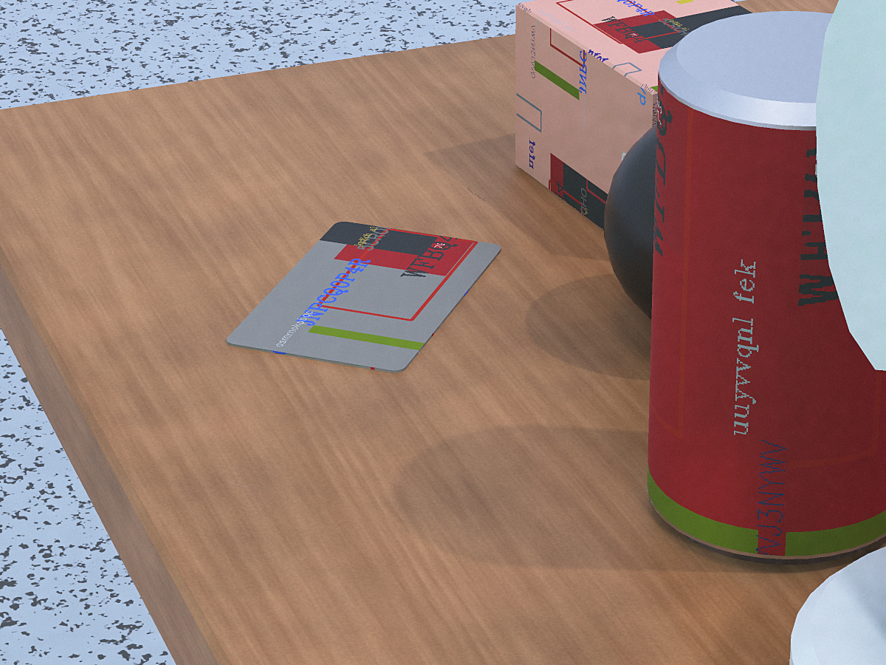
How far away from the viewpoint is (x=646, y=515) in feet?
2.377

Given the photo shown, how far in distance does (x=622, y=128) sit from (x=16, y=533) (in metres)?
1.619

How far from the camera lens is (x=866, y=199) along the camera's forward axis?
55.8 centimetres

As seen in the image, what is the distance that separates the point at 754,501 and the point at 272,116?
0.316 meters

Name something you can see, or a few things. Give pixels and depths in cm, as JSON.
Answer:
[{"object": "card", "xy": [365, 297], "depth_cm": 83.4}]

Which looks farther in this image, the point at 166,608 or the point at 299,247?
the point at 299,247

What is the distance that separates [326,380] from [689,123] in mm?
169

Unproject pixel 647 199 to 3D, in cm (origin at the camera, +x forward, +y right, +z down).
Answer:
(77.6, 5.5, -3.6)

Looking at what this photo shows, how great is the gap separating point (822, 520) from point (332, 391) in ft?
0.508

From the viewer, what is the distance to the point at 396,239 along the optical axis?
0.868 metres

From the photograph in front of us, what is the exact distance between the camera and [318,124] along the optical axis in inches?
37.39

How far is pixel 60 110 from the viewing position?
0.962 metres

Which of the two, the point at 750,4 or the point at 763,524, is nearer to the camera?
the point at 763,524

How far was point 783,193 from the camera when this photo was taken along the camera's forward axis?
65.4cm

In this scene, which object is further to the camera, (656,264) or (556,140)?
(556,140)

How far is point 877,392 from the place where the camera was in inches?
26.90

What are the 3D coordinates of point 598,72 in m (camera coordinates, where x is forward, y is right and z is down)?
(0.854, 0.046, -0.077)

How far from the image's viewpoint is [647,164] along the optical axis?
2.561 ft
